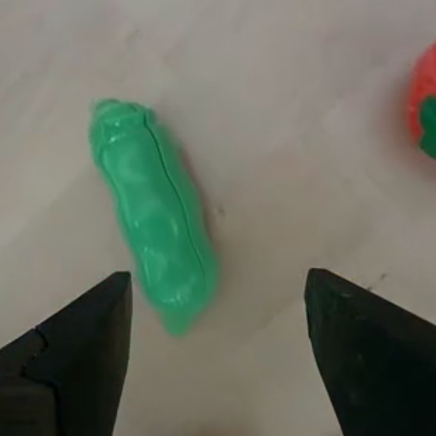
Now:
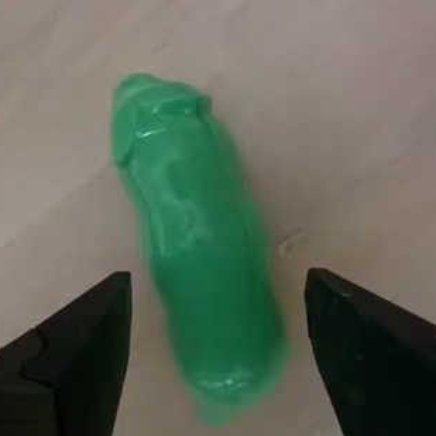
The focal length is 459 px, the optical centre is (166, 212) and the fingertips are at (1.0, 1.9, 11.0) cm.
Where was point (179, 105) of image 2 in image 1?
[132, 119]
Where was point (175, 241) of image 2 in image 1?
[137, 216]
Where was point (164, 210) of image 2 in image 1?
[128, 194]
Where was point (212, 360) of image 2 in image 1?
[165, 285]
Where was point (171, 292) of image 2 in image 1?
[137, 249]
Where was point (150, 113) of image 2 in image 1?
[113, 126]
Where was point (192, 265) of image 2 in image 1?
[150, 229]
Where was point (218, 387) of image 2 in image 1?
[171, 302]
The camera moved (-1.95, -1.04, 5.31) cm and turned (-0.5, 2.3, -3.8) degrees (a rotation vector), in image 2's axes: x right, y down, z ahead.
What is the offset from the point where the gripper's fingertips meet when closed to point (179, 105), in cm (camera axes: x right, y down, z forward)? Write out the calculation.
Match in image 1: (132, 119)
Lens distortion: small
Without the rotation = (132, 119) rotated by (0.5, -2.3, 3.8) degrees = (120, 112)
Parallax in x = 120 − 179 = -59 px
Pixels from centre = 120 − 166 = -46 px
Depth = (focal length × move right − pixels from centre × move ahead) ÷ parallax = (459 × (-1.95) − (-46) × 5.31) ÷ (-59) = (-895.05 − (-244.26)) ÷ (-59) = -650.79 ÷ (-59) = 11.0 cm
Right of the camera = (x − centre x) × depth ÷ focal length = (179 − 166) × 11.0 ÷ 459 = 0.3 cm
Down from the camera = (y − centre y) × depth ÷ focal length = (105 − 212) × 11.0 ÷ 459 = -2.6 cm
From the fingertips = (right, down, depth) − fingertips = (0.3, -2.6, 11.0) − (1.0, 1.9, 11.0) = (-0.7, -4.5, 0.0) cm
Between the fingers? no
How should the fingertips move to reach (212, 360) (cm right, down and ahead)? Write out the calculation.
Match in image 1: (165, 285)
Lens distortion: small
Without the rotation = (165, 285) rotated by (0.5, -2.3, 3.8) degrees = (142, 280)
Parallax in y = 280 − 360 = -80 px
Pixels from centre = 280 − 212 = 68 px
Depth = (focal length × move down − pixels from centre × move ahead) ÷ parallax = (459 × (-1.04) − 68 × 5.31) ÷ (-80) = (-477.36 − 361.08) ÷ (-80) = -838.44 ÷ (-80) = 10.5 cm
Right of the camera = (x − centre x) × depth ÷ focal length = (212 − 166) × 10.5 ÷ 459 = 1.1 cm
Down from the camera = (y − centre y) × depth ÷ focal length = (360 − 212) × 10.5 ÷ 459 = 3.4 cm
From the fingertips = (right, down, depth) − fingertips = (1.1, 3.4, 10.5) − (1.0, 1.9, 11.0) = (0.1, 1.5, -0.5) cm
Between the fingers? maybe
